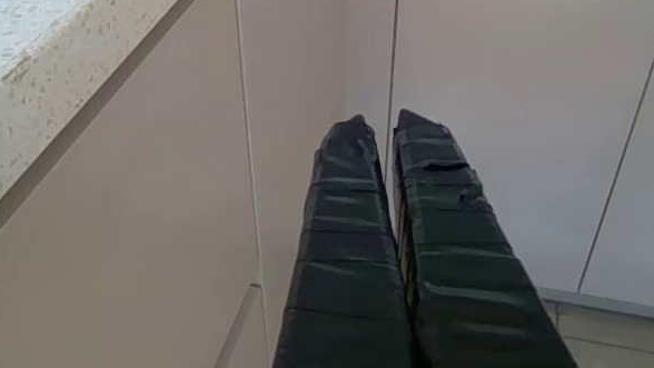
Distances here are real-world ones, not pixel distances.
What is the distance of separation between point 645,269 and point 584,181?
18.9cm

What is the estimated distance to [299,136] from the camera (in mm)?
769

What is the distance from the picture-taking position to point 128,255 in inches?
15.94

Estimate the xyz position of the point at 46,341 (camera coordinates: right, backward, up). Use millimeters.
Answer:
(-131, -334, -73)

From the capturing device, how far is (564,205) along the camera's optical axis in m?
1.039

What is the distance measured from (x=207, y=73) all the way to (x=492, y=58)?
537 mm

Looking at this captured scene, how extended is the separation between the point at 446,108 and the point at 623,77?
22.3 centimetres

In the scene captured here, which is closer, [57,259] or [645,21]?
[57,259]

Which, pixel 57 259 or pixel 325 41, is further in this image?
pixel 325 41

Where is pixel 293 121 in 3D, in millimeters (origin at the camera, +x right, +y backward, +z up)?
(-35, -726, 63)

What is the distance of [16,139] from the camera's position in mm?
270

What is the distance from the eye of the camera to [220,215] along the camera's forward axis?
21.77 inches

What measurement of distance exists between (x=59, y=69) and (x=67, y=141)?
4.5 cm

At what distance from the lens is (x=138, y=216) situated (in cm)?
41.0

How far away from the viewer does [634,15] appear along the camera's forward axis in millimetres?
846

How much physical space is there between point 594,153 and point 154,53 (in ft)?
2.421

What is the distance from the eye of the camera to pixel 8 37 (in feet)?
0.906

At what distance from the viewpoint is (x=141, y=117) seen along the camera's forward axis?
39.5 centimetres

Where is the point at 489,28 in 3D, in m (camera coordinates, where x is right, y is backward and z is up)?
(0.201, -0.898, 0.193)

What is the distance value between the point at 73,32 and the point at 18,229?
0.276ft
